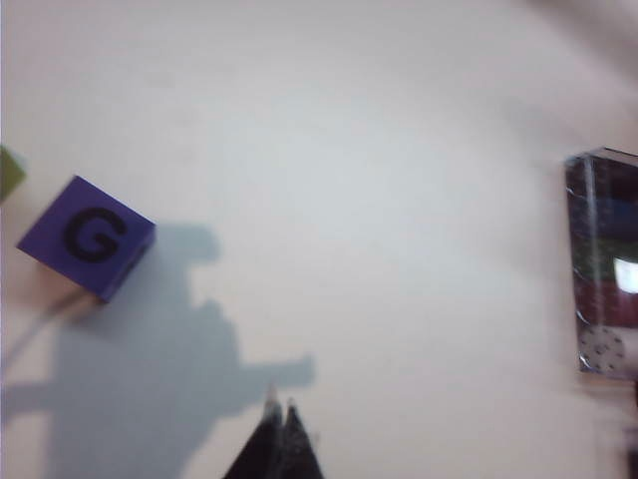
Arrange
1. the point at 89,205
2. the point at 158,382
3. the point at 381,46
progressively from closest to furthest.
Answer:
the point at 89,205, the point at 158,382, the point at 381,46

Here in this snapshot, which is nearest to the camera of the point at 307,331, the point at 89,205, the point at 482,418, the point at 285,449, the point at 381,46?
the point at 285,449

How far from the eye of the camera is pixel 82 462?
0.898 ft

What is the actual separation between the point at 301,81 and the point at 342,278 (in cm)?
16.6

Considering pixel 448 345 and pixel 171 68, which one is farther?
pixel 448 345

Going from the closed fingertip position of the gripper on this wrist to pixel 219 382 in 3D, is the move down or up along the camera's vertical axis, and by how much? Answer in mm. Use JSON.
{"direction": "down", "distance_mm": 61}

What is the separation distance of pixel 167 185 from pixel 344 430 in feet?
0.717

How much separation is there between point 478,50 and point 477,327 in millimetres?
272

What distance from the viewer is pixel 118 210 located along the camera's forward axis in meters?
0.260

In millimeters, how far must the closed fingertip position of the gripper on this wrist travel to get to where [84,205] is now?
210

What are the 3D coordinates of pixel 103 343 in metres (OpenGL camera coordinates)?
(-0.141, -0.067, -0.289)

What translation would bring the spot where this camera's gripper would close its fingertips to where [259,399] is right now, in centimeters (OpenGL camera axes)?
(-3.6, -7.5, -22.1)

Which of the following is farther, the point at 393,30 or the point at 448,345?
the point at 393,30

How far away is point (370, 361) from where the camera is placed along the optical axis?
35.1 cm

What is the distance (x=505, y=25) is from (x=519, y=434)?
398mm

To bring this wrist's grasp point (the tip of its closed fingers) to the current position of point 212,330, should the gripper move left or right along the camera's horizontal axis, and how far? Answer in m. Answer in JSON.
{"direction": "left", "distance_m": 0.069}

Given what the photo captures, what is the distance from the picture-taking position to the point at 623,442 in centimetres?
42.4

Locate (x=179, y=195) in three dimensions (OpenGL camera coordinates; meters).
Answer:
(-0.103, 0.031, -0.324)

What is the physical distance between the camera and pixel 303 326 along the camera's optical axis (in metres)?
0.338

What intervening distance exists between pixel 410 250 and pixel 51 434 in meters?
0.281

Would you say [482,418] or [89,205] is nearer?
[89,205]

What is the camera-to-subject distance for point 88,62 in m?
0.318

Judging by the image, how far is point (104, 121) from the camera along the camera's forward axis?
12.38 inches

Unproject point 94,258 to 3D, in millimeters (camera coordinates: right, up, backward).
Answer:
(-127, -12, -251)

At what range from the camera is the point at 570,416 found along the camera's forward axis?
40.8 centimetres

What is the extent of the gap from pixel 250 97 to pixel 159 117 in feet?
0.233

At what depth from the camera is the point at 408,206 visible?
15.37 inches
